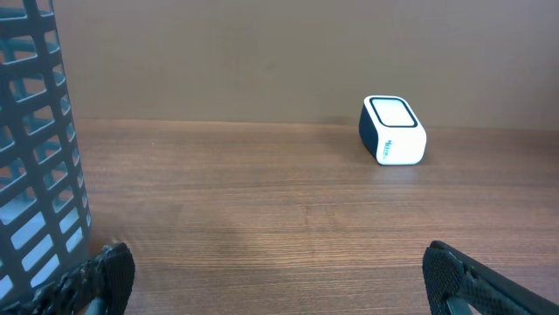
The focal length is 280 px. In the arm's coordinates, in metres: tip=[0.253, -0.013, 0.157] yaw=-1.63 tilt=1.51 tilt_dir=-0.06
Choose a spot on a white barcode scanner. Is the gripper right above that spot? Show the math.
White barcode scanner: pixel (393, 134)
Where the gripper would land: below the picture
Gap right in the picture ≈ 0.195 m
Gap up in the picture ≈ 0.361 m
Picture right, in the arm's axes = (cos(yaw), sin(yaw)) = (cos(-1.63), sin(-1.63)) = (-0.059, -0.998)
Picture up, in the arm's axes = (-sin(yaw), cos(yaw)) = (0.998, -0.059)
Move = gap right * picture right + gap up * picture up = 0.195 * (-0.059, -0.998) + 0.361 * (0.998, -0.059) = (0.349, -0.216) m
Goal = tip + move = (0.253, -0.013) + (0.349, -0.216) = (0.602, -0.229) m
Length of the move = sqrt(0.349^2 + (-0.216)^2) = 0.410 m
Lined up (within 0.02 m)? 0.410 >= 0.02, so no
